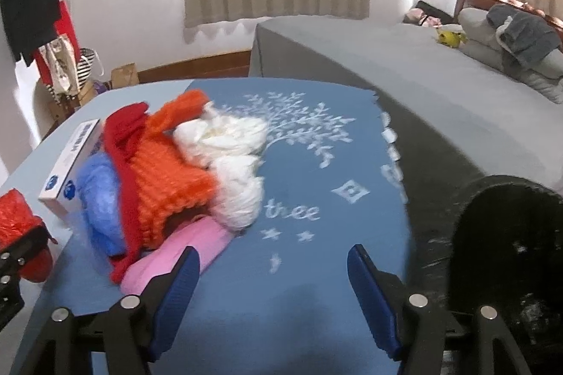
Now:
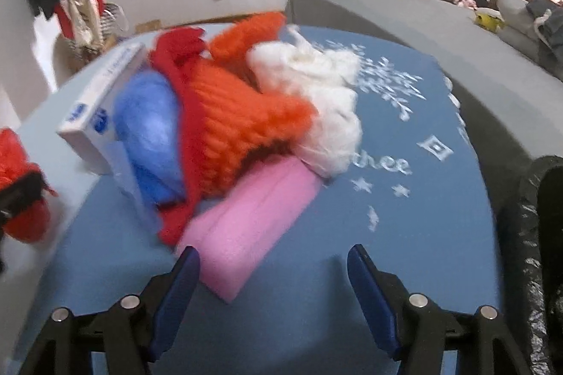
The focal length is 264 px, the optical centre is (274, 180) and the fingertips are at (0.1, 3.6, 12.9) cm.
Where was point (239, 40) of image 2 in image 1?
[168, 118]
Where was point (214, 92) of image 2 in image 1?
[145, 168]
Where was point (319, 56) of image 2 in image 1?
[232, 126]
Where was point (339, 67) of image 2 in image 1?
[246, 136]
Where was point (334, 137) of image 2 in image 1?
[233, 200]
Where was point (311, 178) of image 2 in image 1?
[222, 232]
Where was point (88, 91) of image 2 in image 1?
[59, 163]
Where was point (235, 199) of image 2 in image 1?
[159, 252]
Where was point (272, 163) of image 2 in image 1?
[193, 221]
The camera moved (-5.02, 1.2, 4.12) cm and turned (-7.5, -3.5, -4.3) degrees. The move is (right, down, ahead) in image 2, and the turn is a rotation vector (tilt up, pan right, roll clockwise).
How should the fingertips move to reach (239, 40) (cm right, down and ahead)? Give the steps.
Match in image 1: (168, 118)
Lens distortion: too large to triangulate
Depth by eye: about 17.2 cm
Right of the camera: about -2.6 cm
Down from the camera: about -10.2 cm
From the fingertips = (right, down, depth) - fingertips = (-2.6, -10.2, 17.2) - (0.1, 3.6, 12.9) = (-2.7, -13.8, 4.3) cm
If I closed now, would that point be between the fingertips? no
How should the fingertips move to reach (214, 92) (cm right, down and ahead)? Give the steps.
Match in image 1: (145, 168)
Lens distortion: too large to triangulate
Depth by eye: about 14.7 cm
Right of the camera: about -3.6 cm
Down from the camera: about -5.2 cm
From the fingertips = (right, down, depth) - fingertips = (-3.6, -5.2, 14.7) - (0.1, 3.6, 12.9) = (-3.7, -8.8, 1.8) cm
If I closed now, would that point be between the fingertips? no
